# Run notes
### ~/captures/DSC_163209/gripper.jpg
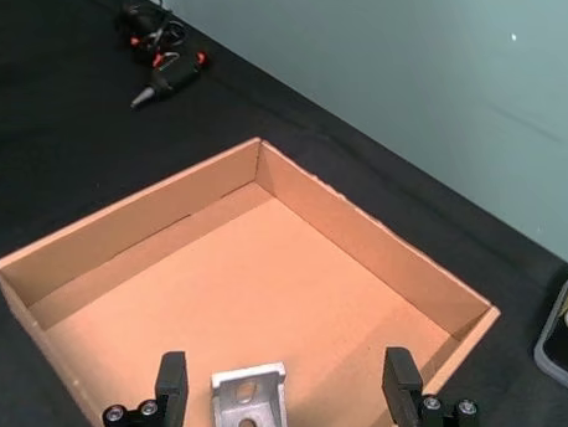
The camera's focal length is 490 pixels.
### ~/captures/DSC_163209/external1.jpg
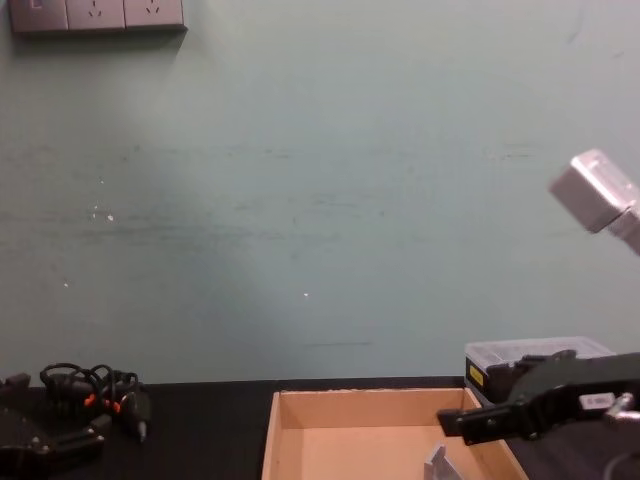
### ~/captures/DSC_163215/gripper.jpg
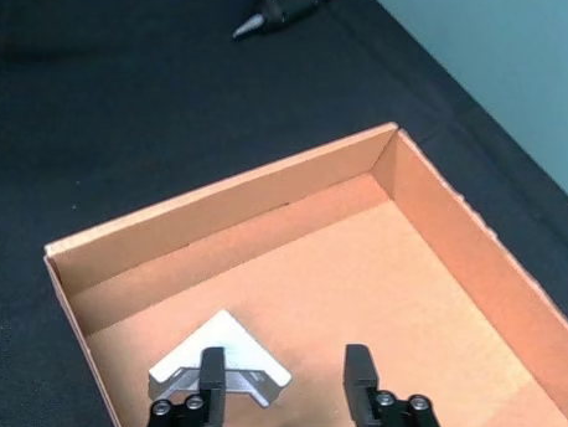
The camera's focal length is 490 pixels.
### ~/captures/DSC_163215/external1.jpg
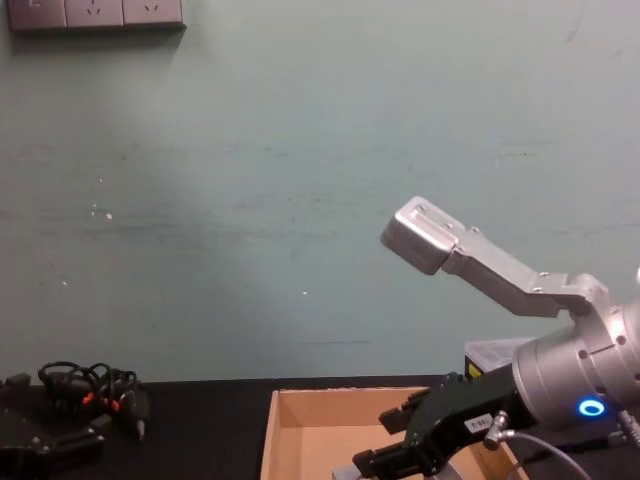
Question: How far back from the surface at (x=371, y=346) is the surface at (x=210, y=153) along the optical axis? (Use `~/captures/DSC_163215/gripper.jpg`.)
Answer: 40 millimeters.

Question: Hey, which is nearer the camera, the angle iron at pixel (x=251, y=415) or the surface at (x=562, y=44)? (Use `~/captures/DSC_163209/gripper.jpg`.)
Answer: The angle iron at pixel (x=251, y=415).

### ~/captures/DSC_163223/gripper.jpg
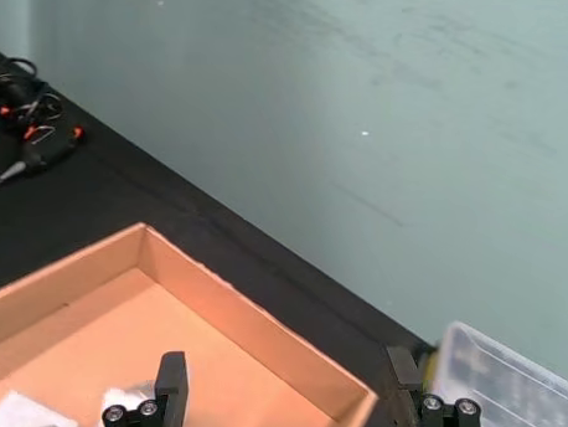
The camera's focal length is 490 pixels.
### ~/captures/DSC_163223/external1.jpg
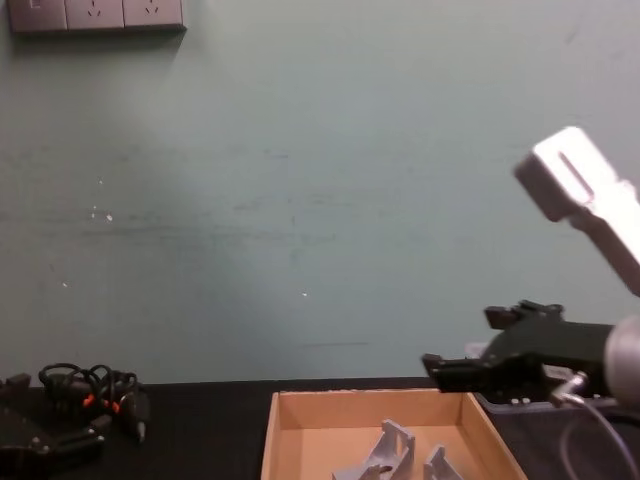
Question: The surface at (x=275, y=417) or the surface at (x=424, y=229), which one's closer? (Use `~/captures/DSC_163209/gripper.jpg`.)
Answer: The surface at (x=275, y=417).

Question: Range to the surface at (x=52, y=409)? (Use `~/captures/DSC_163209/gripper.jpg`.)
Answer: 241 millimeters.

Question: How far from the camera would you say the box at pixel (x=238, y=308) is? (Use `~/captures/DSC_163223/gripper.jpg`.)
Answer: 337 millimeters.

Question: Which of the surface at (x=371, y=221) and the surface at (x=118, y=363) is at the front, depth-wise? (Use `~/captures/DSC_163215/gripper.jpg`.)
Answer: The surface at (x=118, y=363).

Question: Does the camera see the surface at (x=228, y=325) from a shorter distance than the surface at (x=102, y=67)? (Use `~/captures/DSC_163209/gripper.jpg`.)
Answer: Yes.

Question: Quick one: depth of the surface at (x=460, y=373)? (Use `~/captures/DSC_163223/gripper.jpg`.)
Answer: 337 millimeters.

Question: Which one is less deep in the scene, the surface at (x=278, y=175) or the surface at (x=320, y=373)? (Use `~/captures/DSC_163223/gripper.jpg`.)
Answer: The surface at (x=320, y=373).

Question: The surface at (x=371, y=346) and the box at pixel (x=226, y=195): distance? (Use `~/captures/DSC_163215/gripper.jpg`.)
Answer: 105 millimeters.

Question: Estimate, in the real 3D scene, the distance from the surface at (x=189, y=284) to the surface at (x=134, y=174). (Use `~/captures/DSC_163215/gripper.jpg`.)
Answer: 74 millimeters.

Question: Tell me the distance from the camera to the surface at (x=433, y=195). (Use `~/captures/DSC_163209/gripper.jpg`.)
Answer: 417 millimeters.

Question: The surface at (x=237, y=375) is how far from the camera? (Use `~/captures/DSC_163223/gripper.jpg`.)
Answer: 328 millimeters.

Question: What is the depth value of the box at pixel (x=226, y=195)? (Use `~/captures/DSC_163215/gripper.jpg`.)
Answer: 235 millimeters.

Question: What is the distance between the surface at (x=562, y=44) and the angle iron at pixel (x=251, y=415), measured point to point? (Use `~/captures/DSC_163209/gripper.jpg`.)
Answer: 545 millimeters.

